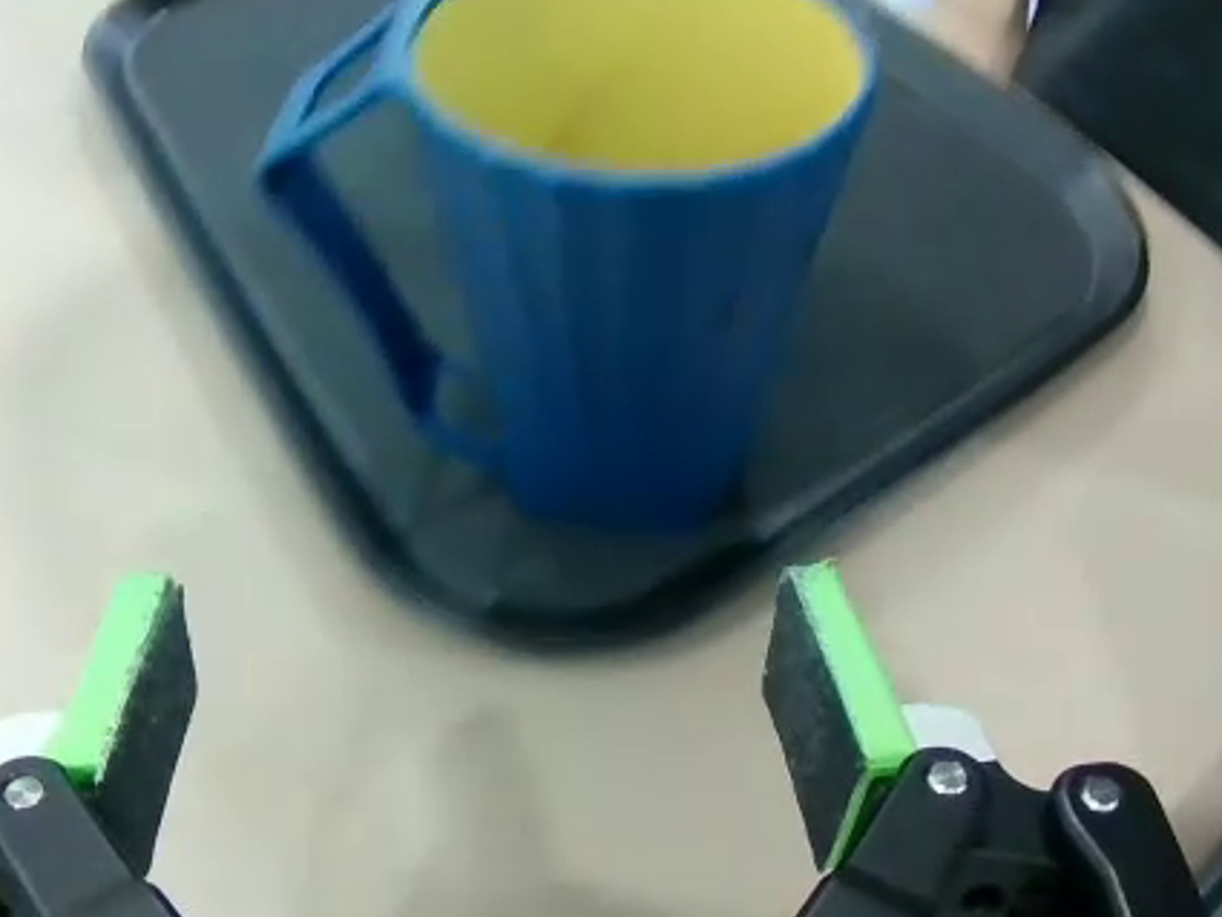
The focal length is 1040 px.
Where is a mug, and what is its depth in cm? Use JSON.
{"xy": [605, 245], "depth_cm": 15.5}
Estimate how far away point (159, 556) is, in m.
0.25
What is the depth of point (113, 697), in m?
0.10
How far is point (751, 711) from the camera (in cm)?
21.1
